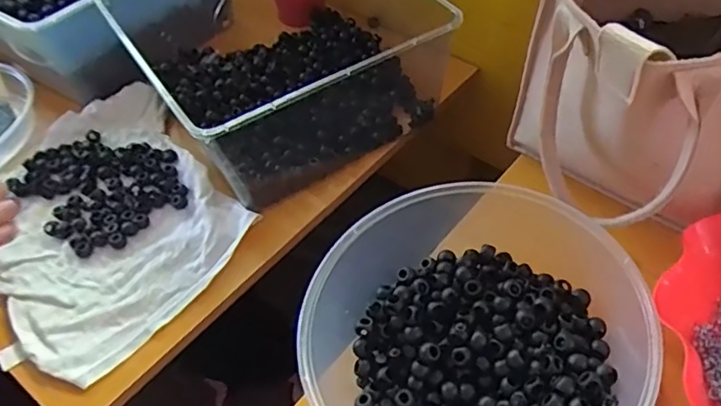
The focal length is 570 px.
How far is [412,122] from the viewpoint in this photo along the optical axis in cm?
70.0

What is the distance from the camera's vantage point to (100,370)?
540 mm

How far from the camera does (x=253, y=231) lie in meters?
0.611

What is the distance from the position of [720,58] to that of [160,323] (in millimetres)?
514

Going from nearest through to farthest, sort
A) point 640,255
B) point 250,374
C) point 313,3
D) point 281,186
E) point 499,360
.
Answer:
point 499,360, point 640,255, point 281,186, point 313,3, point 250,374

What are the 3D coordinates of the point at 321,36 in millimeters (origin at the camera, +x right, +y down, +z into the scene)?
(-49, -230, 795)

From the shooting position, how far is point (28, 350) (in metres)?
0.556

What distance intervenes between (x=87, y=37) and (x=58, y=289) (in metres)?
0.291

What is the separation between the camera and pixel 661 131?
396 millimetres

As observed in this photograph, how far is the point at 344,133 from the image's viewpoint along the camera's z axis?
670 millimetres

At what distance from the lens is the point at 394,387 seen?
1.406 feet

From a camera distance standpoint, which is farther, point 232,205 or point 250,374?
point 250,374

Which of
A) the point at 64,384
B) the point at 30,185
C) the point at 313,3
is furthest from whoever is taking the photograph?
the point at 313,3

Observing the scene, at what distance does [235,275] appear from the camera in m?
0.588

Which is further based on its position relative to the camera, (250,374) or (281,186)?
(250,374)

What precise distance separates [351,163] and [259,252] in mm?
141

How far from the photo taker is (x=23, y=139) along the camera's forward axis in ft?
2.387

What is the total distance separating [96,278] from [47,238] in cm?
9.0

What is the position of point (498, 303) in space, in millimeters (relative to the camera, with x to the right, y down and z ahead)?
(106, 76, 422)

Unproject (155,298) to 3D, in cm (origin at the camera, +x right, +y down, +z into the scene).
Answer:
(-19.0, 9.0, 58.0)

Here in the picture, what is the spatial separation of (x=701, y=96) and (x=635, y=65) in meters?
0.052

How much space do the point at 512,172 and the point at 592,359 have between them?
0.793ft

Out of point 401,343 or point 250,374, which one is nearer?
point 401,343
